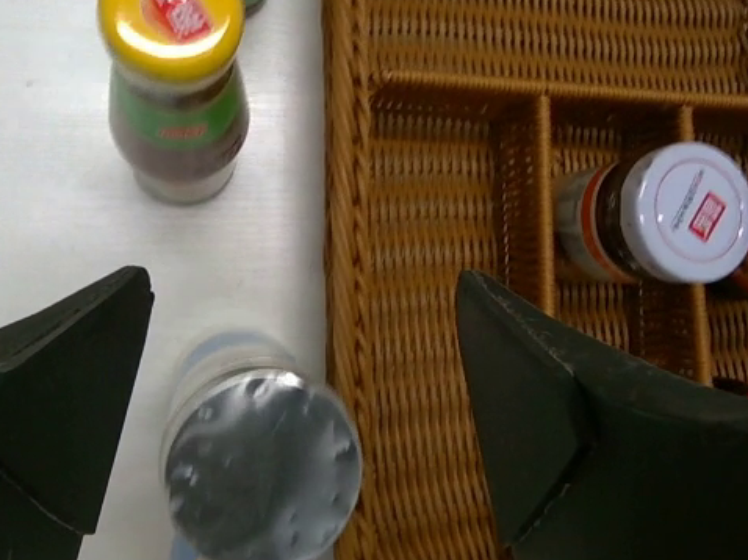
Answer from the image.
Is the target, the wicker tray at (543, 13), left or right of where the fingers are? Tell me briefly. right
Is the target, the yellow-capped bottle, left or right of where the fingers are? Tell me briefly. left
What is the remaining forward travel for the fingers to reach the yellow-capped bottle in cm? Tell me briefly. The yellow-capped bottle: 4.3cm.
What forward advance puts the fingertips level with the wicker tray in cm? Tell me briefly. Around 24.5cm forward.
